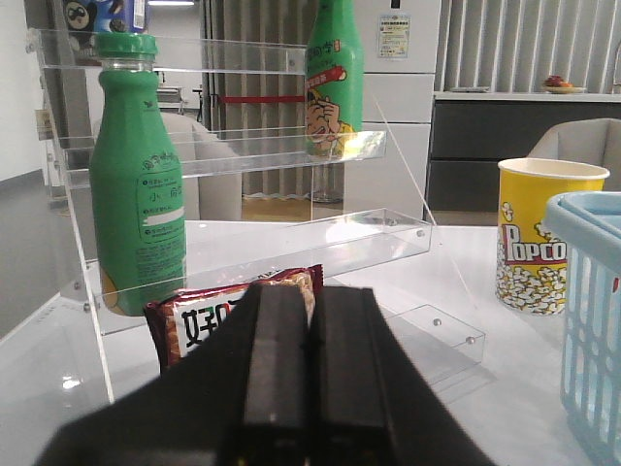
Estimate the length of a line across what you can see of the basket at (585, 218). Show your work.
Physical size ≈ 20.2 cm
Edges: (582, 191), (582, 445)
Apparent size = 445 − 191 = 254 px
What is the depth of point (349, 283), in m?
0.678
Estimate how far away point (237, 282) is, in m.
0.380
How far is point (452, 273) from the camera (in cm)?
72.1
